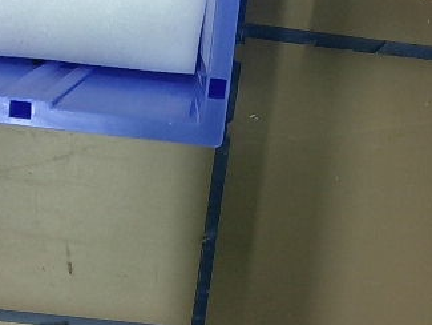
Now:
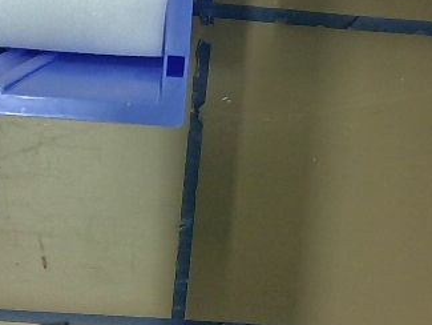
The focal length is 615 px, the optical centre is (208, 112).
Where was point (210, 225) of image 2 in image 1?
[233, 238]
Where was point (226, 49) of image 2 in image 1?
[256, 68]
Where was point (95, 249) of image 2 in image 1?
[119, 257]
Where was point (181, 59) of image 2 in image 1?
[223, 82]
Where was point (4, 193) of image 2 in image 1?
[34, 200]
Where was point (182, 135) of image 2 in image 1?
[210, 149]
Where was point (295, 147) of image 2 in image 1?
[319, 165]
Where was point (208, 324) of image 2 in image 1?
out of view
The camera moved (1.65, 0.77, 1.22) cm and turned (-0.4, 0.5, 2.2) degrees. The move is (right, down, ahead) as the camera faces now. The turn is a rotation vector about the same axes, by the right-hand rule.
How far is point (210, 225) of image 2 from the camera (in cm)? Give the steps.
In image 1: (233, 238)
Lens distortion: small
Without the rotation = (233, 238) rotated by (0.4, -0.5, -2.2) degrees = (232, 233)
Parallax in x = 232 − 210 = 22 px
Pixels from centre = 232 − 208 = 24 px
Depth = (focal length × move right − pixels from centre × move ahead) ÷ parallax = (615 × 1.65 − 24 × 1.22) ÷ 22 = (1014.75 − 29.28) ÷ 22 = 985.47 ÷ 22 = 44.8 cm
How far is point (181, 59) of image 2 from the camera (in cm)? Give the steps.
In image 1: (223, 82)
Lens distortion: small
Without the rotation = (223, 82) rotated by (0.4, -0.5, -2.2) degrees = (216, 77)
Parallax in x = 216 − 181 = 35 px
Pixels from centre = 216 − 208 = 8 px
Depth = (focal length × move right − pixels from centre × move ahead) ÷ parallax = (615 × 1.65 − 8 × 1.22) ÷ 35 = (1014.75 − 9.76) ÷ 35 = 1004.99 ÷ 35 = 28.7 cm
